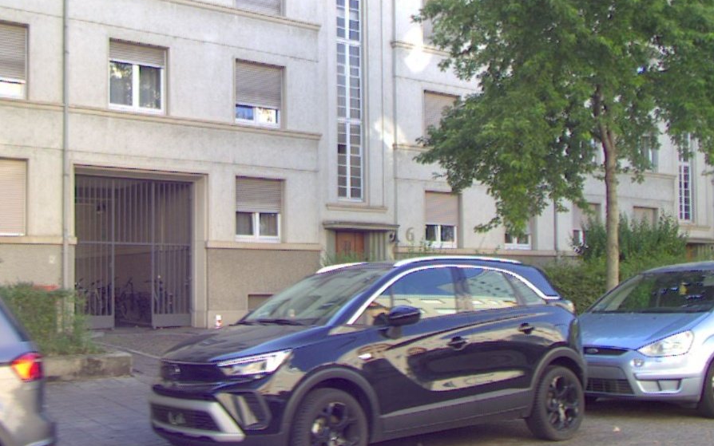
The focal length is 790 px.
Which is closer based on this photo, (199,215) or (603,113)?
(603,113)

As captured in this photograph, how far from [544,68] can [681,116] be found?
2.24 meters

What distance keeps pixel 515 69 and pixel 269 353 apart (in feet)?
33.0

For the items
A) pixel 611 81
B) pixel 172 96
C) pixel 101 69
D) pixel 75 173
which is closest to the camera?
pixel 611 81

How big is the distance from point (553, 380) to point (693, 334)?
2.00m

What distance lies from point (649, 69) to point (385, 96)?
8702mm

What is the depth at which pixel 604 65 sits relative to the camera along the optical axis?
47.2 ft

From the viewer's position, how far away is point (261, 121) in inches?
826

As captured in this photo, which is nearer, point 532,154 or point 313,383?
point 313,383

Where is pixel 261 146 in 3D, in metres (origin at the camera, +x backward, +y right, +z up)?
(-21.12, -2.60, 1.98)

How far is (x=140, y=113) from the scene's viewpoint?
18809 millimetres

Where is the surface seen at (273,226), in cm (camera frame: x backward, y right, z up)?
(-2158, -231, -9)

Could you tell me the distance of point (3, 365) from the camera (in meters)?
4.29

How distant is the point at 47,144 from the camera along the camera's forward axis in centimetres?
1727

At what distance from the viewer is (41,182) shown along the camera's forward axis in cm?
1713

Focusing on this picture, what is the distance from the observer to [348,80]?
2390 cm

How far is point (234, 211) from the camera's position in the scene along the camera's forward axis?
21.1 metres

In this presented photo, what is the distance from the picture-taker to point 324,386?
18.6ft

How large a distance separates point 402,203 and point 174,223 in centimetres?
716

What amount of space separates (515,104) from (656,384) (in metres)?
9.32

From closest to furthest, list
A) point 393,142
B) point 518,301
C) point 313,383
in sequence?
point 313,383 < point 518,301 < point 393,142

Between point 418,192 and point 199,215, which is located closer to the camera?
point 199,215

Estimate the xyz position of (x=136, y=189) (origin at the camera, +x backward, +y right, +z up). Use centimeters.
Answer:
(-2288, -658, 99)
